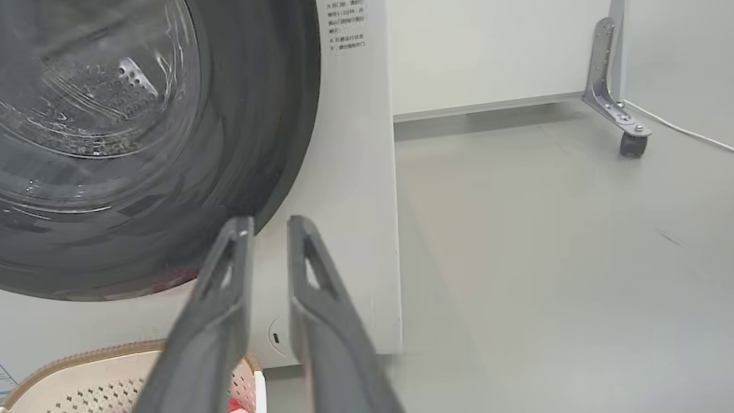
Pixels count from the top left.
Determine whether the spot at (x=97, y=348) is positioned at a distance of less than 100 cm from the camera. yes
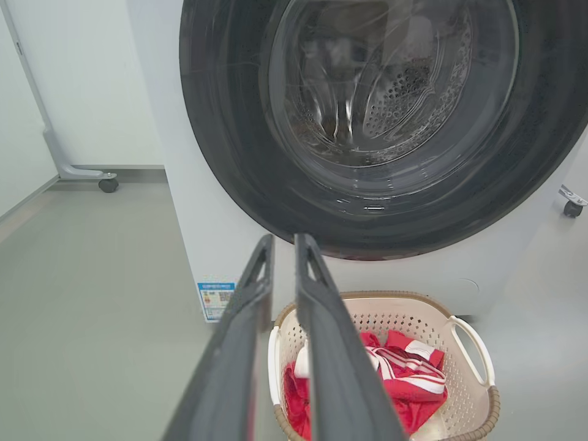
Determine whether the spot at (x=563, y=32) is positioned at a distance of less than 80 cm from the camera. yes
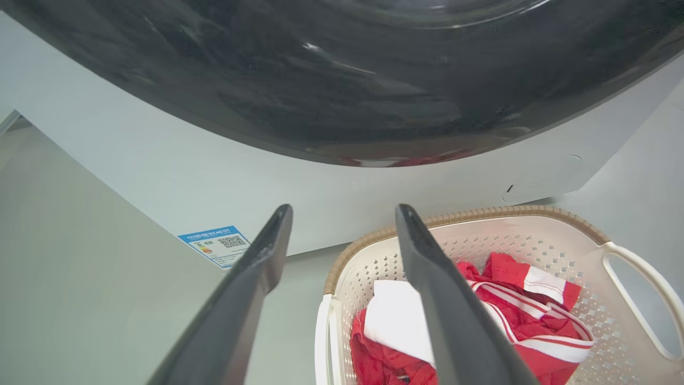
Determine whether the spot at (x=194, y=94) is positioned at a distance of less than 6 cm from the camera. no
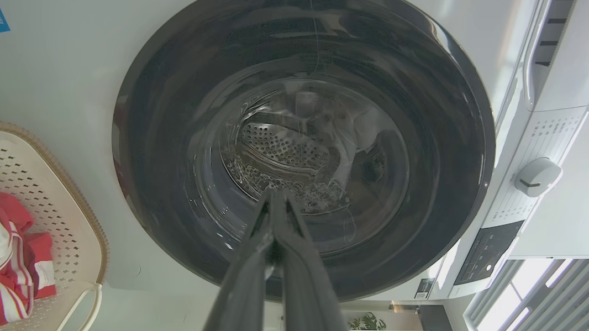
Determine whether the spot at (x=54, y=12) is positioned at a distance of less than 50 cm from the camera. yes
